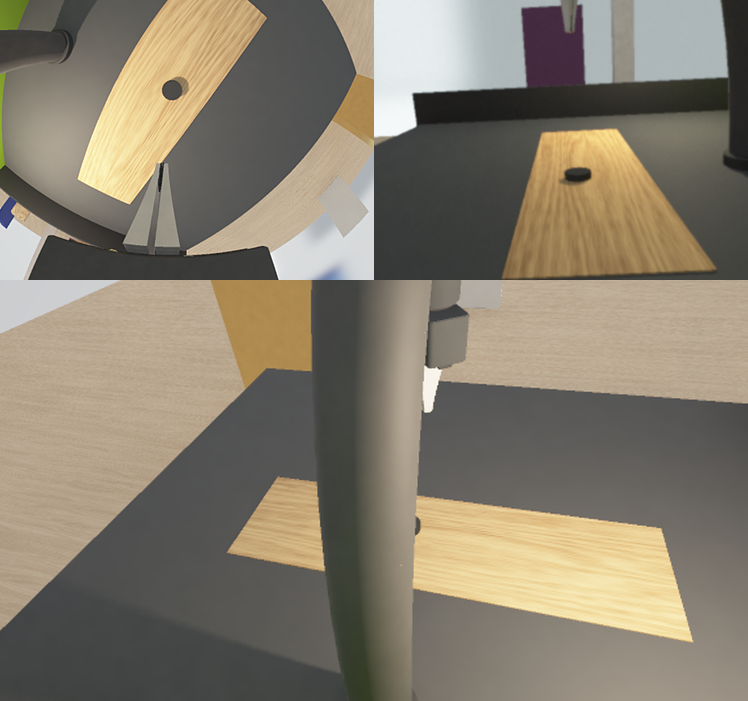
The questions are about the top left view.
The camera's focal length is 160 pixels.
1. How much farther forward along the gripper's pointing direction is the cap at (172, 90) than the fingertips?
A) 1003 millimeters
B) 108 millimeters
C) 478 millimeters
D) 228 millimeters
D
2. How far do you have to raise or lower the gripper, in its own frame, to point straight at the cap at (172, 90)?
A) down by 29 millimeters
B) up by 29 millimeters
B
3. How far left or right of the fingertips is the cap at (172, 90)?
right by 8 millimeters
